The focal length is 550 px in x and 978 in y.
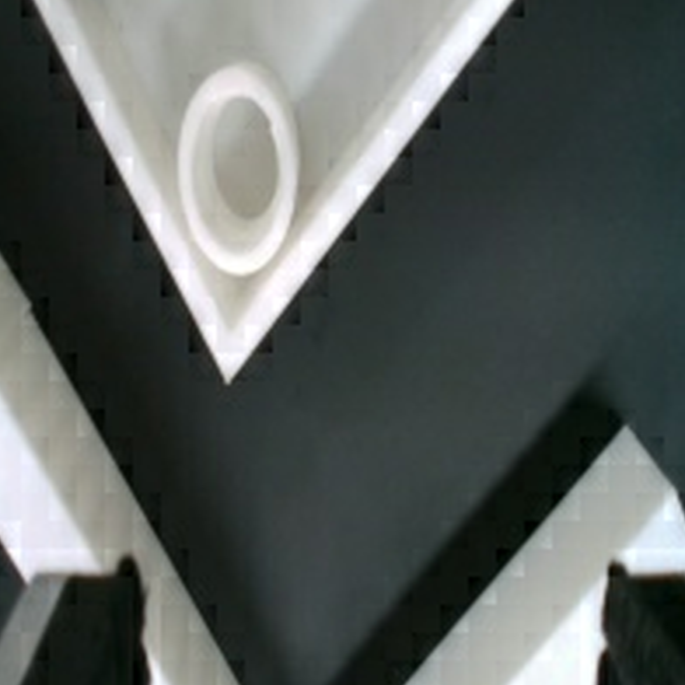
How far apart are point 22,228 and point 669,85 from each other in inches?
8.50

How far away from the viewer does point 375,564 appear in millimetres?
211

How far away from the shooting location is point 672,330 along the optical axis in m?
0.201

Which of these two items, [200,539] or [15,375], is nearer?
[15,375]

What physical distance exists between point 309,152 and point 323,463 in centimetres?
6.4

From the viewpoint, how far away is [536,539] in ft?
0.690

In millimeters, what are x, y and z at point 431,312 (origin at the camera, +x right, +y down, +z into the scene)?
(31, -6, 195)

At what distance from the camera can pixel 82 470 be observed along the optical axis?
17.6 centimetres

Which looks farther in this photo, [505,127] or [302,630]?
[302,630]

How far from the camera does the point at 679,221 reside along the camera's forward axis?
0.194 meters

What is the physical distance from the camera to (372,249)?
18.9 cm

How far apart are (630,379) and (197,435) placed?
15.7 cm

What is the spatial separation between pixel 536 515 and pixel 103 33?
0.177 metres

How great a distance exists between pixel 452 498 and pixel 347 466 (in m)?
0.040

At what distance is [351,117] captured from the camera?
0.595 ft

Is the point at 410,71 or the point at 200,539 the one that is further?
the point at 200,539

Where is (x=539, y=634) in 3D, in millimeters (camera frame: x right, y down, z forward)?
(68, 56, 193)

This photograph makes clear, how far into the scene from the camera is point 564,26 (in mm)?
180

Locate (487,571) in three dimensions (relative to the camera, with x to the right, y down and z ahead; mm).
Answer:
(56, 49, 214)

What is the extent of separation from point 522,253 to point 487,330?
19mm

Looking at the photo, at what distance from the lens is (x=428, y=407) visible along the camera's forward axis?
20.1 centimetres
